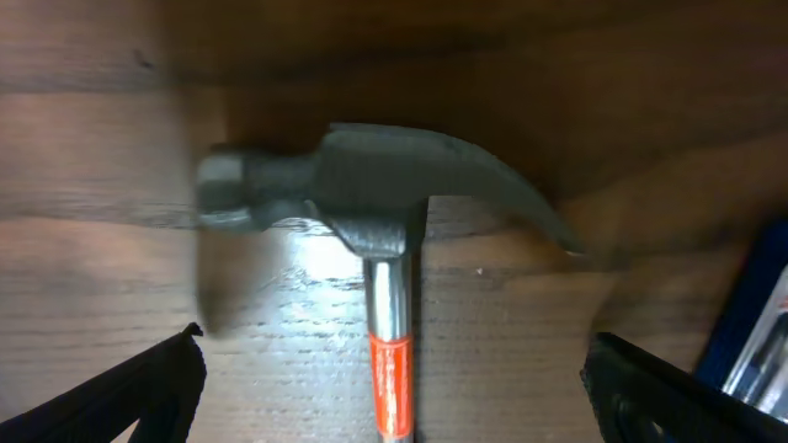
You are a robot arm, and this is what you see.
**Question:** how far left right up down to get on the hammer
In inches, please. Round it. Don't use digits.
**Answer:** left by zero inches, up by two inches

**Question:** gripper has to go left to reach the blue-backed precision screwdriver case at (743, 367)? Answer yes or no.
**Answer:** no

